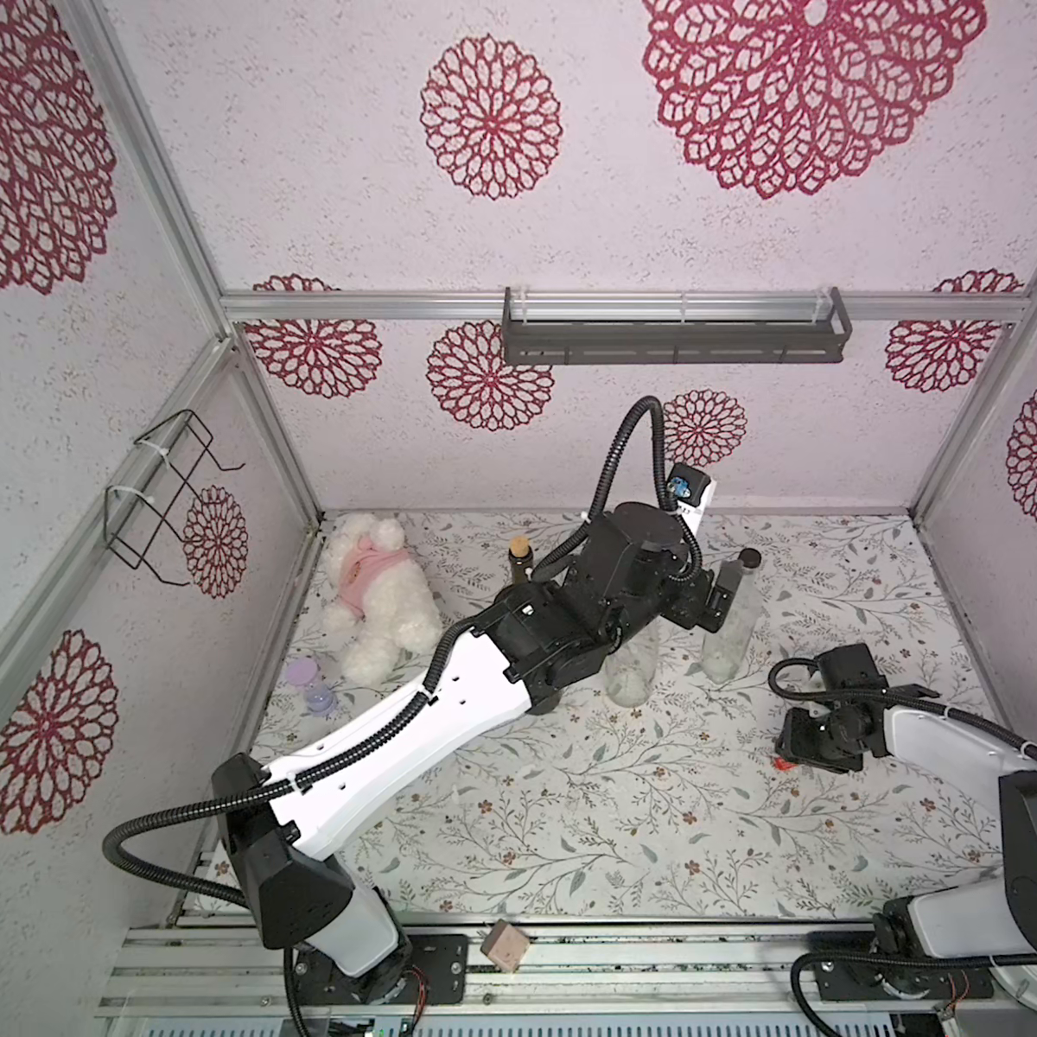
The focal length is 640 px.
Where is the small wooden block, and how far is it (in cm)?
(506, 947), 75.4 cm
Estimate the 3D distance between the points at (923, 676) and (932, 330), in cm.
54.0
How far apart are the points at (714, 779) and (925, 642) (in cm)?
43.8
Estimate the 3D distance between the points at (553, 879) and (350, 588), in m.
0.540
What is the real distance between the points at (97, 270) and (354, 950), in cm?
78.3
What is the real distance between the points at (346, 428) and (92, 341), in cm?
42.2
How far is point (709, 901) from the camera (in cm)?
80.8
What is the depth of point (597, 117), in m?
0.777
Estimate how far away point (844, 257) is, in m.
0.912
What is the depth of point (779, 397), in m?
1.099
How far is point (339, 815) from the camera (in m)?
0.422
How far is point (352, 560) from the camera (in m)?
1.043
